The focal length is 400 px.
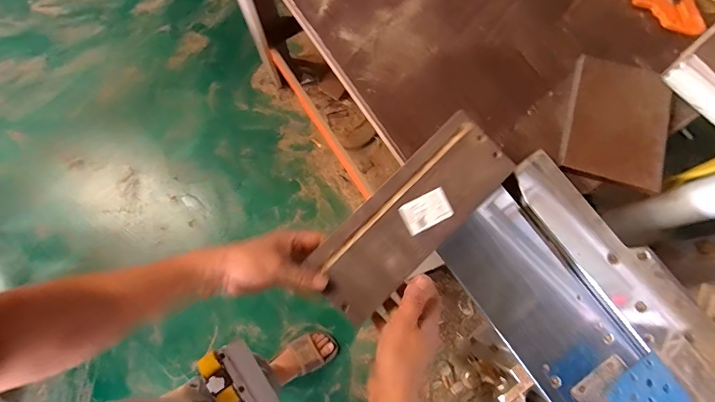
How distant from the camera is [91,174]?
148.0 centimetres

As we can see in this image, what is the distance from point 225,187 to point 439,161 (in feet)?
3.635

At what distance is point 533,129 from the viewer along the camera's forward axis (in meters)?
0.610

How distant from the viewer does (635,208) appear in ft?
2.335

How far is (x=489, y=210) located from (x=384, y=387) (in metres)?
0.286

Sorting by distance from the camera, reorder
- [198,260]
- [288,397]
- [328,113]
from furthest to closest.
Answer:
[328,113] → [288,397] → [198,260]

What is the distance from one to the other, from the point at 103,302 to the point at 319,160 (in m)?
1.100

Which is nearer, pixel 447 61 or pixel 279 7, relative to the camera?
pixel 447 61

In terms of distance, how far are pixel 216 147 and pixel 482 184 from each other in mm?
1189

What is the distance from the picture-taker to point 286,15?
1355mm

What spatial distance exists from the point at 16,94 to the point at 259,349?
1.329m

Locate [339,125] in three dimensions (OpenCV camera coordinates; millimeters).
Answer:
(-67, -283, 1524)

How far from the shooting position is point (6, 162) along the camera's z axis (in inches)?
59.77

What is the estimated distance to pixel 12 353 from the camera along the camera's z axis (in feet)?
1.256

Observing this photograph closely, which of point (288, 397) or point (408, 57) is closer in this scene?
point (408, 57)

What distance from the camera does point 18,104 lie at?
1.528m

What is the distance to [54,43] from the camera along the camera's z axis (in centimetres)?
155.6

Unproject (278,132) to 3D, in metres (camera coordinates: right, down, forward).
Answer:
(-0.294, -0.255, 1.503)

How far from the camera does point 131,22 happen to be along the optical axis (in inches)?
62.77

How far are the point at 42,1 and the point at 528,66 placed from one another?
1.880 m

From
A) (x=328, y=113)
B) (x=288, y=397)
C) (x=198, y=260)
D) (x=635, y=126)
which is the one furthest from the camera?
(x=328, y=113)

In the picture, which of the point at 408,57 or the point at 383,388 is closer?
the point at 383,388

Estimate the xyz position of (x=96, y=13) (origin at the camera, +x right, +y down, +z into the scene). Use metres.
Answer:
(-1.030, -0.741, 1.597)
